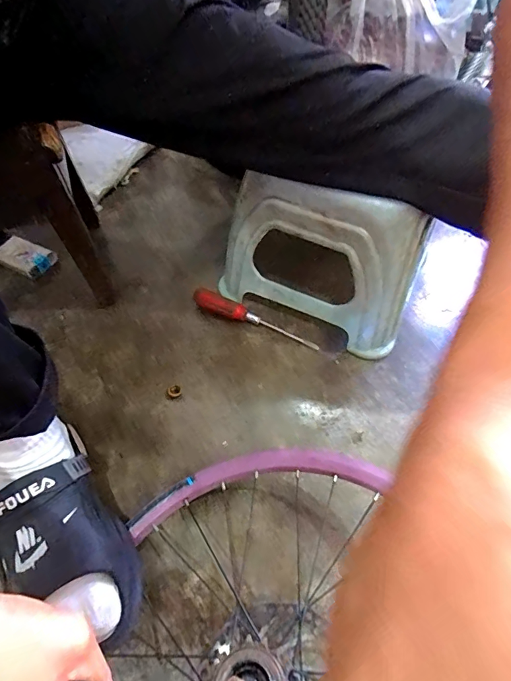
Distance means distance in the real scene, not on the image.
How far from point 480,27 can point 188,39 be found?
461 mm

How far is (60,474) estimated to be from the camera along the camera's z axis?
408mm

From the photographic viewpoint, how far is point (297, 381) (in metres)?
0.587

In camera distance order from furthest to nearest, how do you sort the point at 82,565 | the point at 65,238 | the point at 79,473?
the point at 65,238 → the point at 79,473 → the point at 82,565

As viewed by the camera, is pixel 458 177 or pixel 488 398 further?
pixel 458 177

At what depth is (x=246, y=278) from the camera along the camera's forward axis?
609mm

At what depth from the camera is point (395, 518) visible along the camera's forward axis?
0.255ft

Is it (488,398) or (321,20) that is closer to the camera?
(488,398)

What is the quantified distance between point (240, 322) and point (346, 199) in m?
0.241

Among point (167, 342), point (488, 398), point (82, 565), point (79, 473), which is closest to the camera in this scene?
point (488, 398)

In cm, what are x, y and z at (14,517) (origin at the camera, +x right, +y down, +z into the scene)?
(-22.1, 16.2, 39.0)

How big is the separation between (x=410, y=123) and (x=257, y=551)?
18.81 inches

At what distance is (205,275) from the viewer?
69.3 centimetres

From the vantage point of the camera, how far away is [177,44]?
44.6 centimetres

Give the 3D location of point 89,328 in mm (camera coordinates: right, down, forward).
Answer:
(-250, -18, 642)

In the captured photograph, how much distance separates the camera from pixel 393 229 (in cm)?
47.7

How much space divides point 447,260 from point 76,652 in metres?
0.792

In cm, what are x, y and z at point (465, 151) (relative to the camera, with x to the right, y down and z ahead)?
(21.4, -19.3, 43.4)

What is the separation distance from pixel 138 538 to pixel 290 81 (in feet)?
1.660

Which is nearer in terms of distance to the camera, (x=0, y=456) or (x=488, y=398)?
(x=488, y=398)

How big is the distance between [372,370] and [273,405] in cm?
15.0

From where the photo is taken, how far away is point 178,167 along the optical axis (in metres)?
0.872

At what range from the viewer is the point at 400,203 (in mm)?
465
